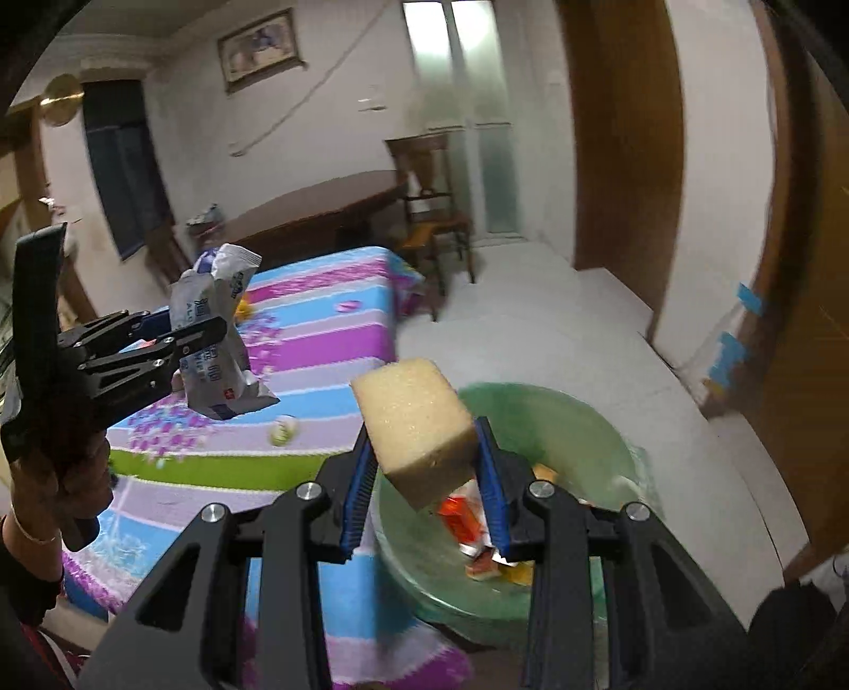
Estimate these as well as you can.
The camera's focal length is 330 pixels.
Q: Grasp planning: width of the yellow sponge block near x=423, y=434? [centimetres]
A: around 2.9 cm
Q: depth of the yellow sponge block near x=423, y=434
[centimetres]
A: around 9.0 cm
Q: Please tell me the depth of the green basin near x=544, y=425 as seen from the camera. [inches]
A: around 12.9 in
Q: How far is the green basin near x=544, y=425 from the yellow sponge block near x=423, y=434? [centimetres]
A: around 27.4 cm
